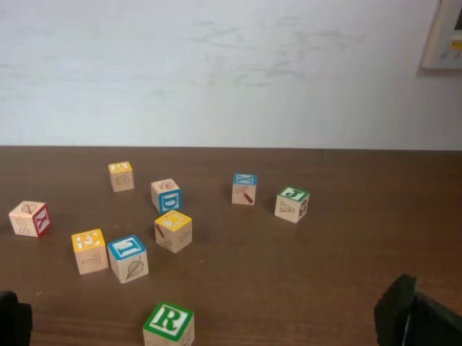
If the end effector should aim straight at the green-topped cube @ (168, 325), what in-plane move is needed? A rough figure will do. left 2 cm, then down 13 cm
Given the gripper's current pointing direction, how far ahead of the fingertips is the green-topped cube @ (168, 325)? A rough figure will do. 12 cm
